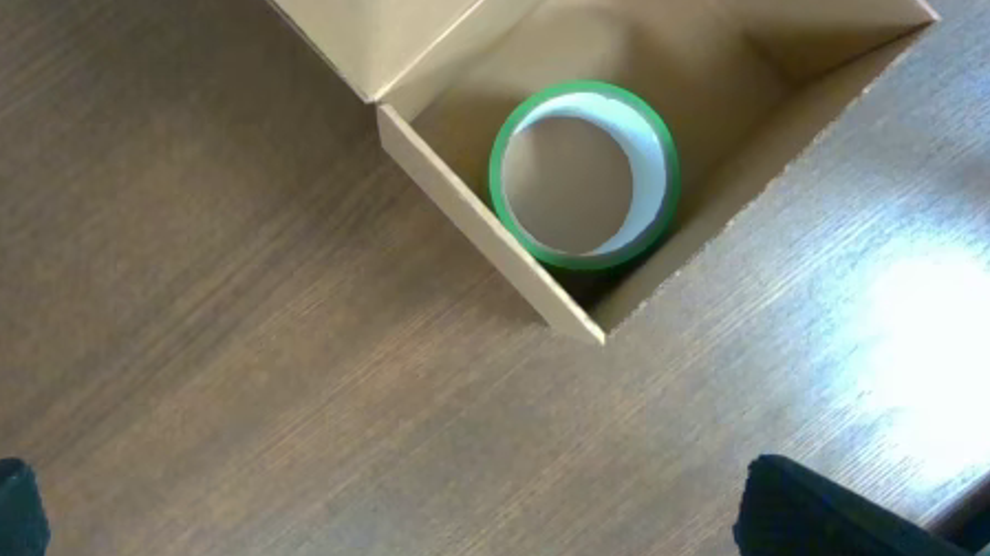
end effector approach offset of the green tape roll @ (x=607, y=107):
274 mm.
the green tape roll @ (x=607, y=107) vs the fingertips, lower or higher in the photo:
Higher.
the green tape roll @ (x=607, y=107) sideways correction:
Right 101 mm.
